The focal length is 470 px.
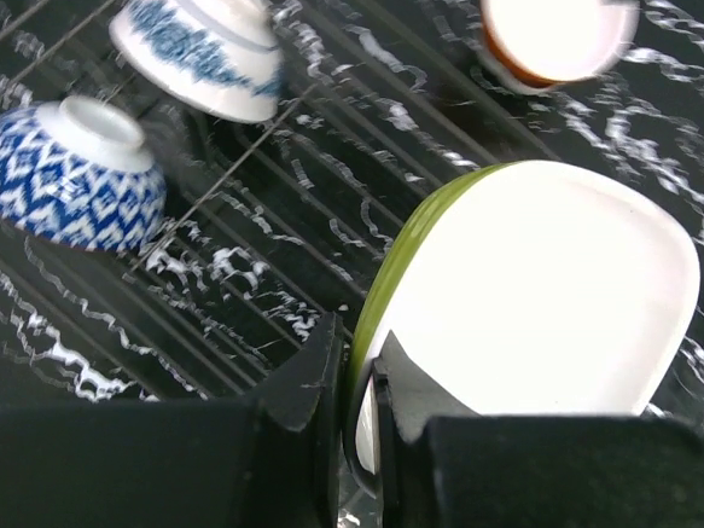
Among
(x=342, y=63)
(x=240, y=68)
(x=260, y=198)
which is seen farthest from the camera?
(x=342, y=63)

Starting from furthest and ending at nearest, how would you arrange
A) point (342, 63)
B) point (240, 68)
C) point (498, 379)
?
point (342, 63) > point (240, 68) > point (498, 379)

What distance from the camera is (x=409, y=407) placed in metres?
0.08

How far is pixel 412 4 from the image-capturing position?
0.43m

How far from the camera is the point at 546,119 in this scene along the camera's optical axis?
1.358 ft

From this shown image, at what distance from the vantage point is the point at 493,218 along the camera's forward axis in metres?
0.14

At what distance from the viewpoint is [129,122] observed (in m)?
0.32

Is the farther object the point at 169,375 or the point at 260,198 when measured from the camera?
the point at 260,198

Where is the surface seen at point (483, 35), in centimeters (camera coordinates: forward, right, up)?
(36.2, 10.3, 17.8)

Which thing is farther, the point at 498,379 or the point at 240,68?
the point at 240,68

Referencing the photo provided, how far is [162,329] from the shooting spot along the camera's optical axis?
36.5 cm

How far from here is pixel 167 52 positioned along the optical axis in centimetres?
28.6

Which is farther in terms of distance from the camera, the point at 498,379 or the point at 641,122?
the point at 641,122

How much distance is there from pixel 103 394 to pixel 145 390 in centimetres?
3.1

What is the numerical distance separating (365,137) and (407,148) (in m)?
0.04

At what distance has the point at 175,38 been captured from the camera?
0.29 m

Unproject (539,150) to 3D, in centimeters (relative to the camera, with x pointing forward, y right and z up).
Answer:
(40.9, 16.5, 10.0)

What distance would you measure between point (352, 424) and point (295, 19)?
40.0cm

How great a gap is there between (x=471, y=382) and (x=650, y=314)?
6.0 centimetres

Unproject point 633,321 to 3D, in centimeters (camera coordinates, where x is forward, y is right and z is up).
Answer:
(14.7, 9.0, -1.9)

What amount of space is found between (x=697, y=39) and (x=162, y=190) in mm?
503

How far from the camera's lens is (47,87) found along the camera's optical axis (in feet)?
1.29

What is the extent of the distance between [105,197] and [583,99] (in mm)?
398
